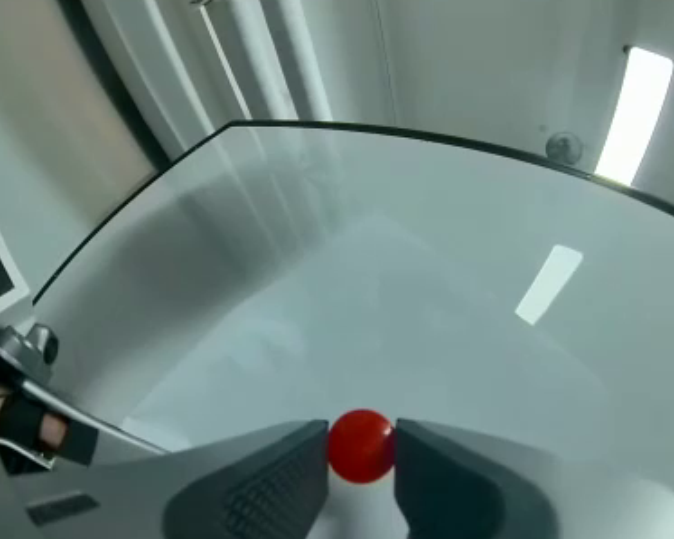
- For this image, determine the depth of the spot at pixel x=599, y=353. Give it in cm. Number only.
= 11.8
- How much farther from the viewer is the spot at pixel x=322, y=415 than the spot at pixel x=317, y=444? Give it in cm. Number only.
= 4.9
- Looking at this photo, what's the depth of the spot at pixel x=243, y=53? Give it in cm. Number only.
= 69.9
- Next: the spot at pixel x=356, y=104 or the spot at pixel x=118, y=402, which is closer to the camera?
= spot at pixel x=118, y=402
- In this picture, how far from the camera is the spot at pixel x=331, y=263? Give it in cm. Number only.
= 21.7
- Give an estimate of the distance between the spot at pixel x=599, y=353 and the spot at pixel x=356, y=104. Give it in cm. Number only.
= 187.3
